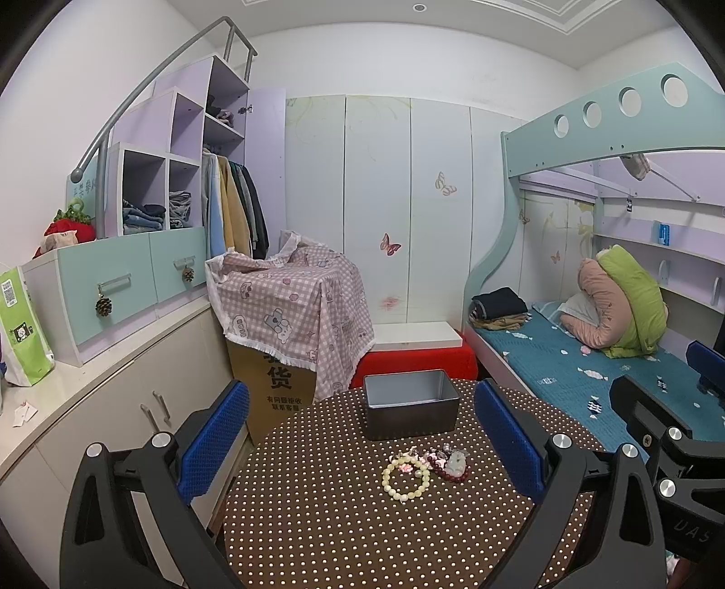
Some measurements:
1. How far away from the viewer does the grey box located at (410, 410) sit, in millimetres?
approx. 388mm
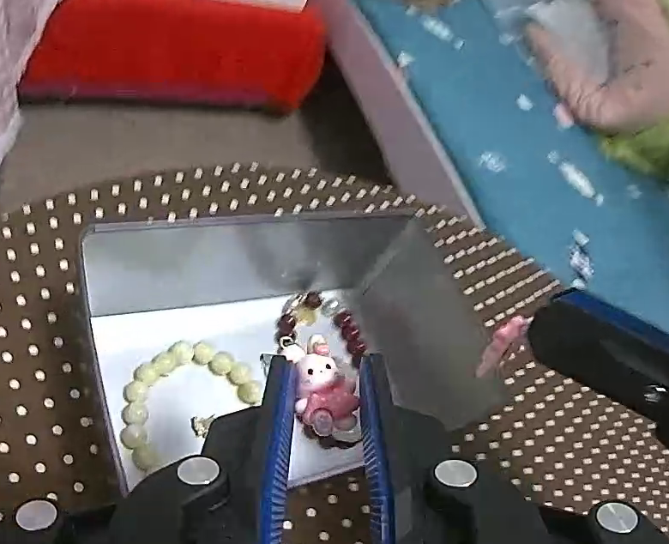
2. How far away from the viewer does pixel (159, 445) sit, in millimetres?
approx. 194mm
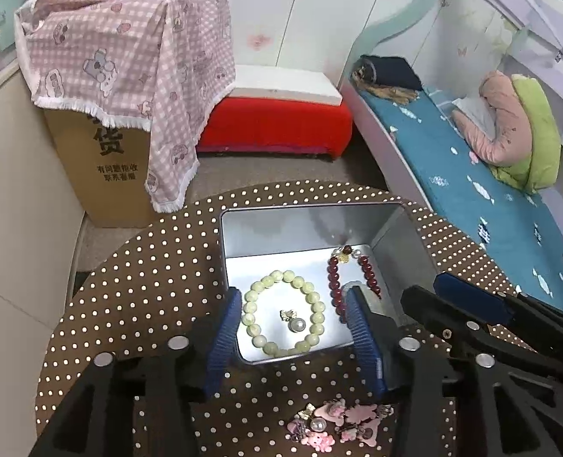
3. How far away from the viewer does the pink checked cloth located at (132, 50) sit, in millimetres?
approx. 411mm
